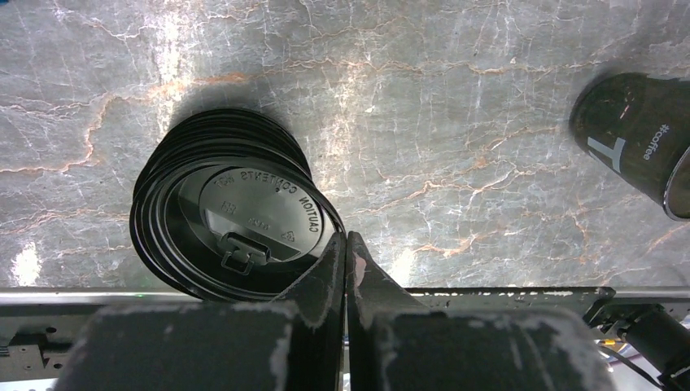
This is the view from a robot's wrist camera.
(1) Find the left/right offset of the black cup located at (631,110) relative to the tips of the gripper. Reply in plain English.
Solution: The side offset from the fingertips to the black cup located at (631,110) works out to 186 mm to the right.
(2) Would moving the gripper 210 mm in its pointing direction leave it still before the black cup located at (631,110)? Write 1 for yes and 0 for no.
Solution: 0
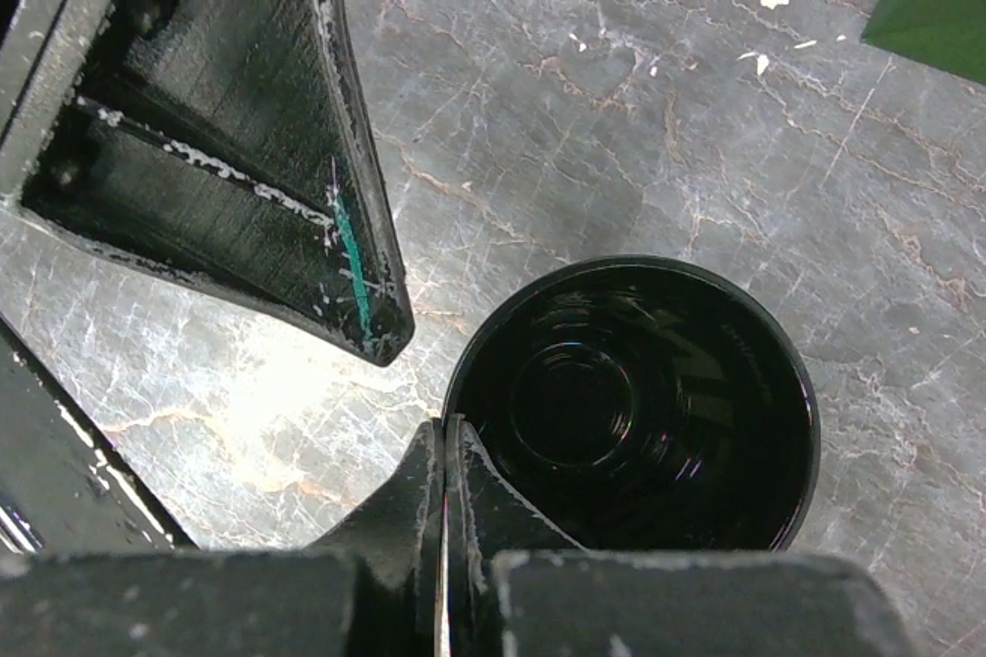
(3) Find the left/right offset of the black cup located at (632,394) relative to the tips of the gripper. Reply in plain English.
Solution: The side offset from the fingertips to the black cup located at (632,394) works out to 64 mm to the right.
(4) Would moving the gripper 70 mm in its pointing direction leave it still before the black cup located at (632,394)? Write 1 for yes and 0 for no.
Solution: 0
